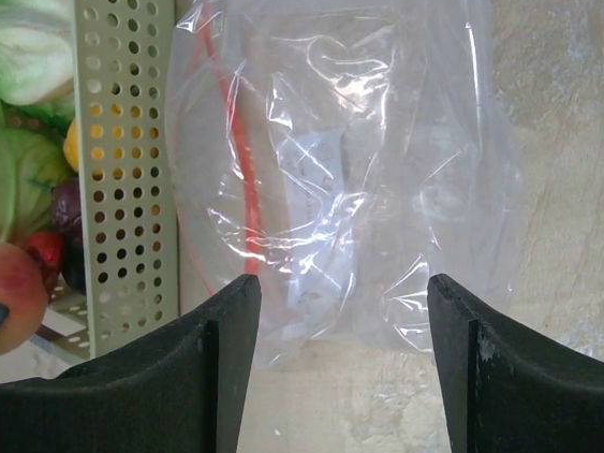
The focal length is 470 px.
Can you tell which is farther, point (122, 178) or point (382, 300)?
point (122, 178)

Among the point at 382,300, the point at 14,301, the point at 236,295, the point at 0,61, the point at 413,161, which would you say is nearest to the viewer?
the point at 236,295

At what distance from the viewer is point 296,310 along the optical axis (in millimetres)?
332

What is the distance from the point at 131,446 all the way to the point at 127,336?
33.1 cm

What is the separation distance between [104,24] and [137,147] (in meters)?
0.084

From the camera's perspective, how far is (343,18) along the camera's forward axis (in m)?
0.279

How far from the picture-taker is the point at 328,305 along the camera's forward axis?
314 mm

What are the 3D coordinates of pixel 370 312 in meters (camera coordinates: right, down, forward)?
(0.045, 0.055, 0.294)

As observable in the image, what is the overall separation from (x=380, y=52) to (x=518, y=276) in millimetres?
148

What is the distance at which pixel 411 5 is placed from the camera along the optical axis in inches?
9.89

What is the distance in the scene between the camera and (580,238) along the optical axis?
0.213 meters

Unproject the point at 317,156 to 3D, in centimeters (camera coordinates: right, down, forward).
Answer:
(1.1, -4.6, 30.3)

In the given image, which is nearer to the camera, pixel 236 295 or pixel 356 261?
pixel 236 295

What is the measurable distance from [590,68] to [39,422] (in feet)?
0.787

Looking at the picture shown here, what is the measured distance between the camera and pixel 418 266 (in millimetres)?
269

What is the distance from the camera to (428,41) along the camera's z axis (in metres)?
0.248

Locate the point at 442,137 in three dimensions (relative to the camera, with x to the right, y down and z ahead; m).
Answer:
(0.078, -0.049, 0.250)

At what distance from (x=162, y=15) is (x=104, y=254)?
0.594 feet

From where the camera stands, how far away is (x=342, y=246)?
300mm

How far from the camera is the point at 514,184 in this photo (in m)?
0.229

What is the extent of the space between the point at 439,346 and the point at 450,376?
0.049 ft

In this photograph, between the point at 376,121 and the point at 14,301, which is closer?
the point at 376,121

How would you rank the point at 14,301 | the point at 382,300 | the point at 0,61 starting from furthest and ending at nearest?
the point at 0,61
the point at 14,301
the point at 382,300
